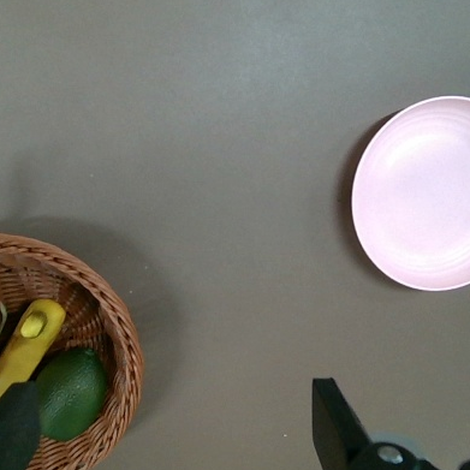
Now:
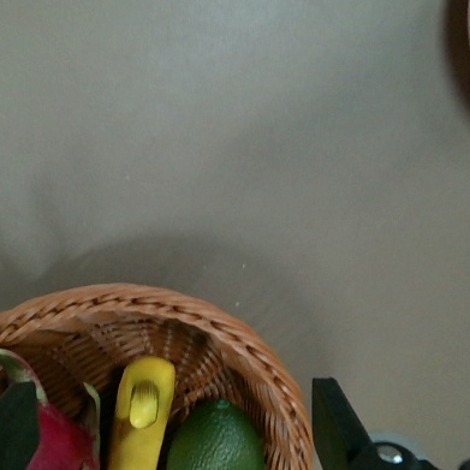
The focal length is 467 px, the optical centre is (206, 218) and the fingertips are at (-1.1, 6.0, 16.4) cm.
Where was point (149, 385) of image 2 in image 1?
[41, 314]
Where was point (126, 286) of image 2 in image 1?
[54, 248]
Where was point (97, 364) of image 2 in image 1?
[15, 295]
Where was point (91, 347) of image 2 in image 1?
[16, 282]
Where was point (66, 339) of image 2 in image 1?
[0, 270]
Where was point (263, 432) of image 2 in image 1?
[111, 384]
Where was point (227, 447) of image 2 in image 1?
[80, 379]
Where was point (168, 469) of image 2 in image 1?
[36, 382]
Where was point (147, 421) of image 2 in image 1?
[30, 334]
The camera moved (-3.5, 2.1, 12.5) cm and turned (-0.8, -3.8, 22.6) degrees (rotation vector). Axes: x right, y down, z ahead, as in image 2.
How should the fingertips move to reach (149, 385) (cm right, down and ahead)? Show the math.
Same point in image 1: (41, 314)
Lens distortion: small
Corrected for the turn = (41, 314) rotated by (0.8, 3.8, -22.6) degrees = (122, 355)
Shift in y = 355 - 385 = -30 px
Pixels from centre = 355 - 218 = 137 px
Depth = (focal length * move down - pixels from centre * move ahead) / shift = (467 * 2.1 - 137 * 12.5) / (-30) = (980.7 - 1712.5) / (-30) = -731.8 / (-30) = 24.4 cm
Right of the camera = (x - centre x) * depth / focal length = (149 - 206) * 24.4 / 467 = -3.0 cm
Down from the camera = (y - centre y) * depth / focal length = (385 - 218) * 24.4 / 467 = 8.7 cm
Offset = (right, down, depth) - fingertips = (-3.0, 8.7, 24.4) - (-1.1, 6.0, 16.4) = (-1.9, 2.7, 8.0) cm
Between the fingers? no
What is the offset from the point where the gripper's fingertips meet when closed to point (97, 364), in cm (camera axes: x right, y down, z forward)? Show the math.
Same point in image 1: (15, 295)
Lens distortion: small, but the shift is too small to rely on once the turn is undone
Depth ≈ 33.0 cm
Right of the camera = (x - centre x) * depth / focal length = (97 - 206) * 33.0 / 467 = -7.7 cm
Down from the camera = (y - centre y) * depth / focal length = (364 - 218) * 33.0 / 467 = 10.3 cm
Offset = (right, down, depth) - fingertips = (-7.7, 10.3, 33.0) - (-1.1, 6.0, 16.4) = (-6.6, 4.3, 16.6) cm
Between the fingers? no
